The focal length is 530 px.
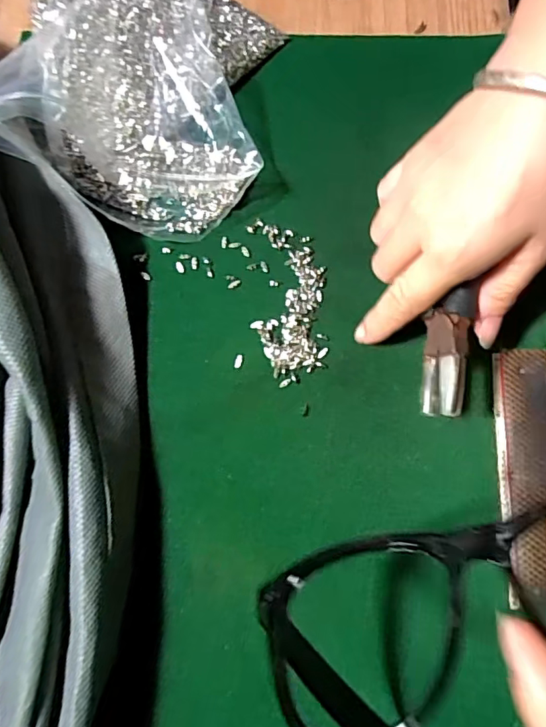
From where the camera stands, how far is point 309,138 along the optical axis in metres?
0.300

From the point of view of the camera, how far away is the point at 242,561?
0.263m

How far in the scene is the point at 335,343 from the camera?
0.274 m

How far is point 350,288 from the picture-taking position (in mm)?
278

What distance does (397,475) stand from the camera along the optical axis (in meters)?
0.262

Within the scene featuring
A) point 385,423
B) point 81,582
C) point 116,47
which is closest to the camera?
point 81,582

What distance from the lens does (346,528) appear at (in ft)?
0.856

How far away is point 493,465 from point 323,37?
10.68 inches

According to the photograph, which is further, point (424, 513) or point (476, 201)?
point (424, 513)

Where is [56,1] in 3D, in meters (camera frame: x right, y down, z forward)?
(-0.119, -0.204, 0.291)

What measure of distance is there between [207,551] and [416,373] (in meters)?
0.133

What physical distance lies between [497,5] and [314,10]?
117 millimetres

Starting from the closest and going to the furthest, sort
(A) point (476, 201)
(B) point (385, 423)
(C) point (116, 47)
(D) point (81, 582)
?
(A) point (476, 201) < (D) point (81, 582) < (B) point (385, 423) < (C) point (116, 47)

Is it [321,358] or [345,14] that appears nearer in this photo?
[321,358]

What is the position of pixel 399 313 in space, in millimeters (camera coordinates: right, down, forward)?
(59, -24, 233)

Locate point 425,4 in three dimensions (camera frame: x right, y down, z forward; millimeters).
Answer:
(96, -227, 301)

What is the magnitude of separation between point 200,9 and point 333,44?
82 millimetres

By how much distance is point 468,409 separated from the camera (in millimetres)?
259

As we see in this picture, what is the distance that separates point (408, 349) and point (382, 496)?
74 millimetres

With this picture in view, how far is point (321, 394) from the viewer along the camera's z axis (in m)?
0.272

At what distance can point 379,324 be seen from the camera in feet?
0.812

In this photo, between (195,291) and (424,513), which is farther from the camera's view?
(195,291)

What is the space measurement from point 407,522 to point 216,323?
140 millimetres
